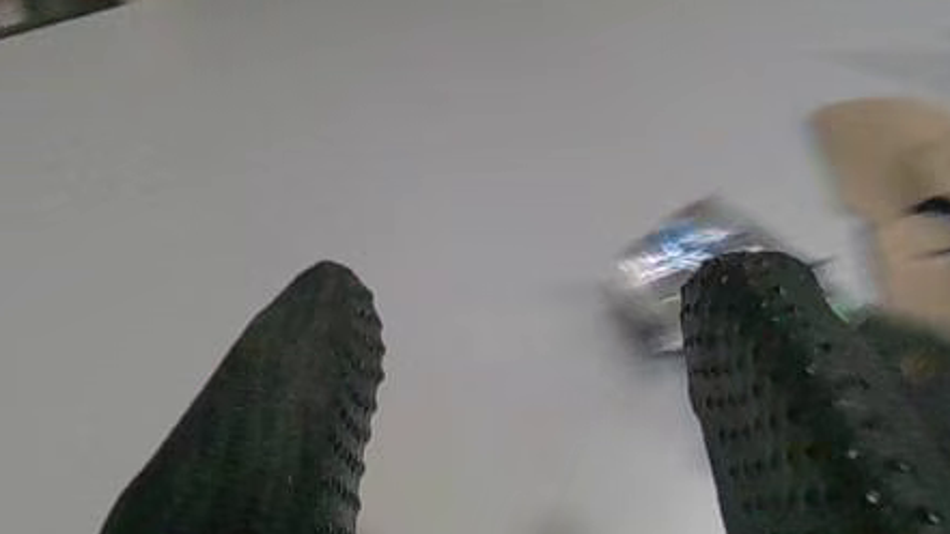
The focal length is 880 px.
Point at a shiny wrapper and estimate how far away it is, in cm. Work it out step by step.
Position in the image: (651, 272)
Endpoints: (630, 322), (739, 215)
Size in pixels = √((739 − 630)² + (322 − 215)²) = 153 px
Physical size ≈ 4.4 cm
Depth = focal length × physical size ÷ size in pixels = 880 × 4.4 ÷ 153 = 25.3 cm
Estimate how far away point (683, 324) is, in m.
0.106
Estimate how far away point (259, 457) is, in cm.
6.7
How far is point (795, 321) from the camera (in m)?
0.078
